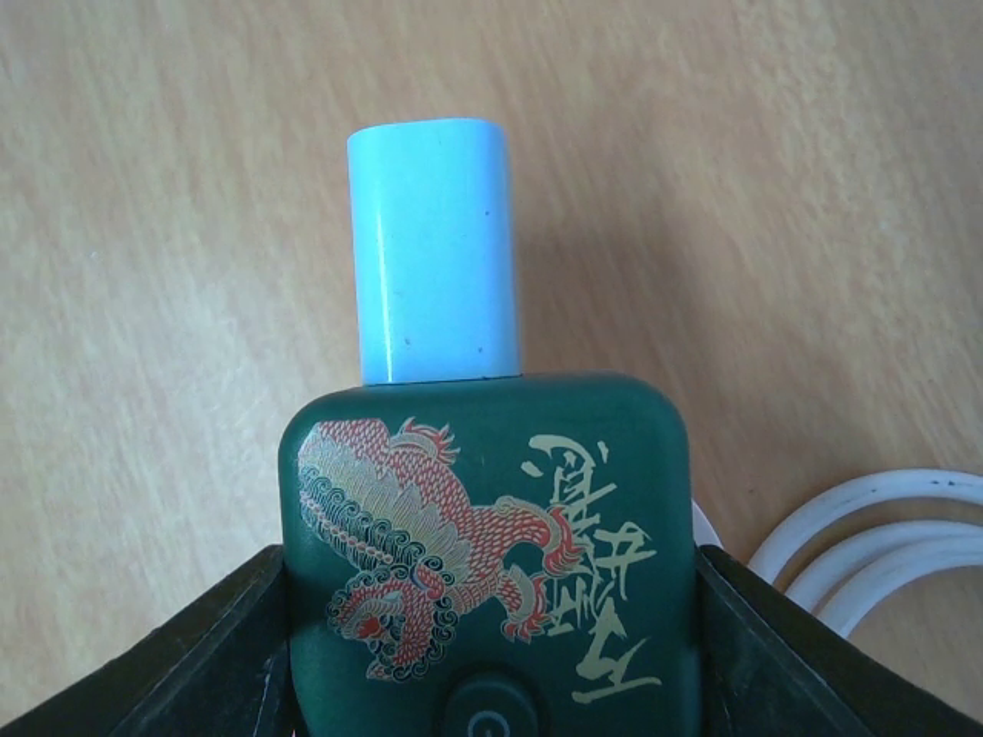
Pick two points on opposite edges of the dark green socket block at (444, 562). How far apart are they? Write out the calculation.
Actual span ≈ 5.4 cm
Edge pixels: (288, 569), (693, 553)
Span in pixels = sqrt((693 - 288)^2 + (569 - 553)^2) = 405 px
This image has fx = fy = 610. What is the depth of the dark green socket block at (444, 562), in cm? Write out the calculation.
Distance = focal length * actual span / span in pixels = 610 * 5.4 / 405 = 8.1 cm
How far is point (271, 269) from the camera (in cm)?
17.4
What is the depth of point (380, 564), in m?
0.079
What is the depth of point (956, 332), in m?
0.154
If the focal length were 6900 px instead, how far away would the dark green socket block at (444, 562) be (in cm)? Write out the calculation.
Distance = focal length * actual span / span in pixels = 6900 * 5.4 / 405 = 92.0 cm
